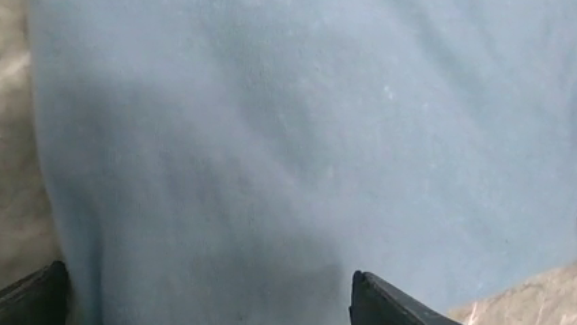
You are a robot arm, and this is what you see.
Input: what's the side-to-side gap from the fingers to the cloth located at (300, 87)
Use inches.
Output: It's 1.1 inches right.
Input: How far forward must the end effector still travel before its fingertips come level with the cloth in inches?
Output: Something like 2.4 inches.
